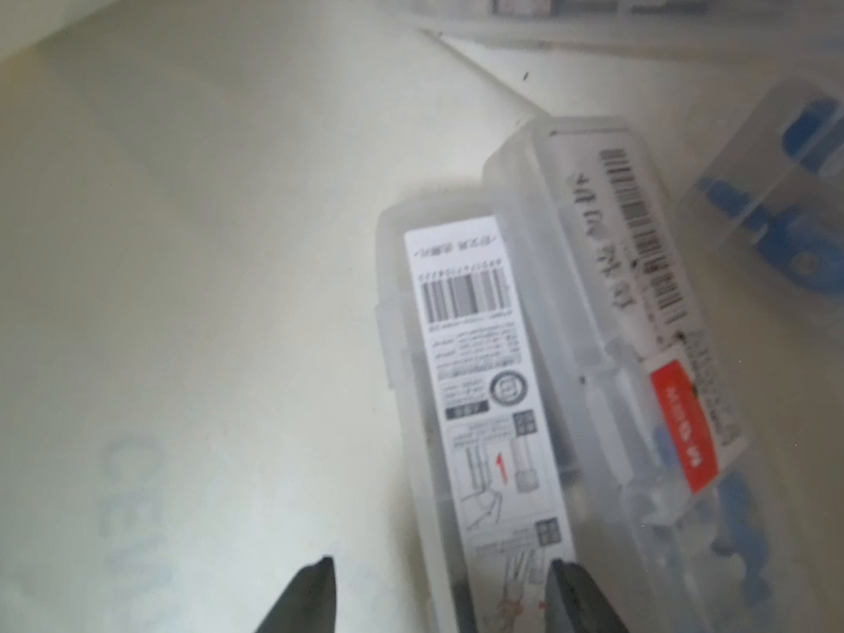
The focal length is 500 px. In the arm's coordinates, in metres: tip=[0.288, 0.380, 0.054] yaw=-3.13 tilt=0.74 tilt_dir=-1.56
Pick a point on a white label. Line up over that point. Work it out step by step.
White label: at (494, 432)
Spot straight below the gripper: (438, 568)
Offset right in the image ≈ 0.013 m
Offset up in the image ≈ 0.028 m
Image right, in the arm's axes = (cos(yaw), sin(yaw)) = (cos(-3.13), sin(-3.13)) = (-1.000, -0.012)
Image up, in the arm's axes = (-sin(yaw), cos(yaw)) = (0.012, -1.000)
Move = offset right * image right + offset up * image up = 0.013 * (-1.000, -0.012) + 0.028 * (0.012, -1.000) = (-0.013, -0.028) m
New position = tip + move = (0.288, 0.380) + (-0.013, -0.028) = (0.275, 0.352) m
Length of the move = sqrt((-0.013)^2 + (-0.028)^2) = 0.031 m
Lined up already (within 0.02 m)? 0.031 >= 0.02, so no
